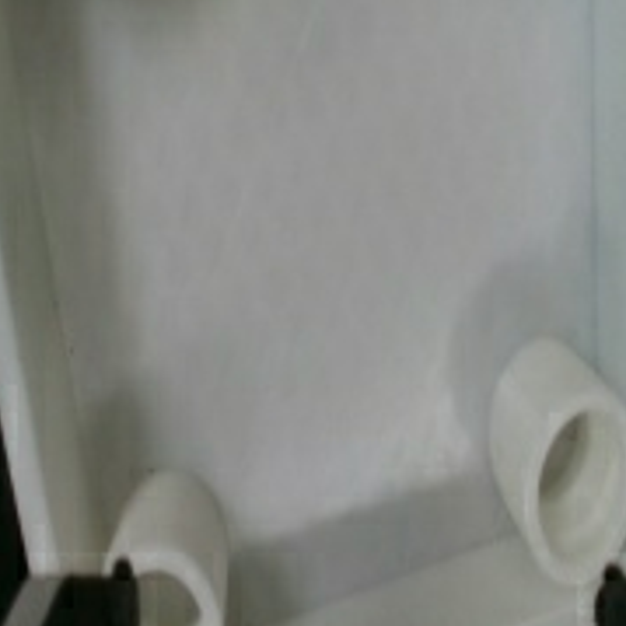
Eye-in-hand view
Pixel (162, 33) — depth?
143mm

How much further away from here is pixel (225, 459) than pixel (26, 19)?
23mm

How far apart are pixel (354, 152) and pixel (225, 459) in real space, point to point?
62mm

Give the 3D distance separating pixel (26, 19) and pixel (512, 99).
128mm

